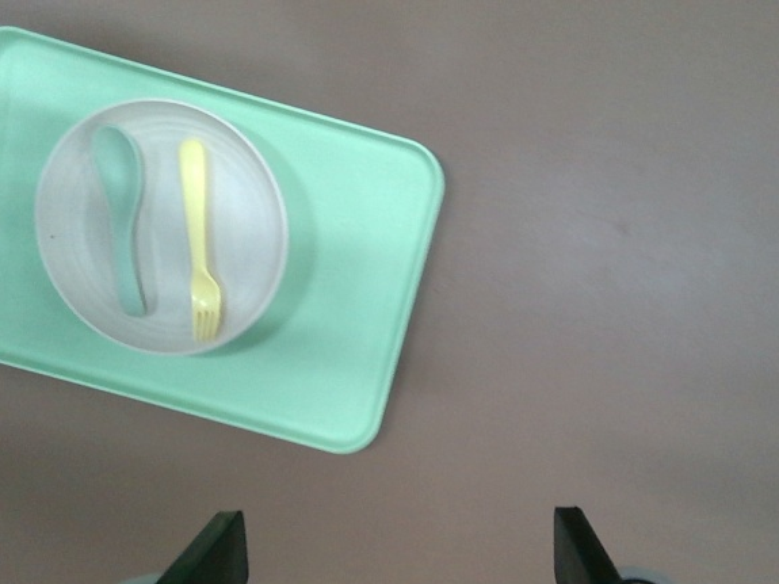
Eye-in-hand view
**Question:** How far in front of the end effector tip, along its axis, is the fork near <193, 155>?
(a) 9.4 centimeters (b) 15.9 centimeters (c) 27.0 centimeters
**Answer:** c

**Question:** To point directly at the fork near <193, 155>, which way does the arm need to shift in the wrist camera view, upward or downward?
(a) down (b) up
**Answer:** b

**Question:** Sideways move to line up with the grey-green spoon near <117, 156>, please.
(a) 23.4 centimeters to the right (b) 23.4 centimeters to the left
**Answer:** b

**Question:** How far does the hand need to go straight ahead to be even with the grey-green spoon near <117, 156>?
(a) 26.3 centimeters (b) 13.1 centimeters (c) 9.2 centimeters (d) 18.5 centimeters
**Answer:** a

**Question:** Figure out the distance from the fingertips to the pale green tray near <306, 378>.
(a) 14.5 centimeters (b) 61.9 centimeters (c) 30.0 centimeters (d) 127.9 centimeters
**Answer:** c

